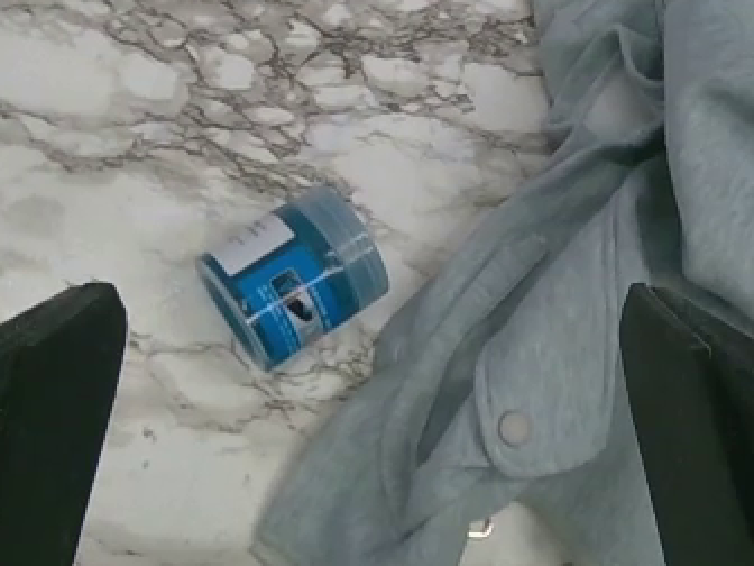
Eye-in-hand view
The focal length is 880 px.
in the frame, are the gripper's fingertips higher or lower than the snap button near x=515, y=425 higher
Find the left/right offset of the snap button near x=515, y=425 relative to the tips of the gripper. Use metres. 0.053 right
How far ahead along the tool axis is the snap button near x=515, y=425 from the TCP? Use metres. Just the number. 0.090
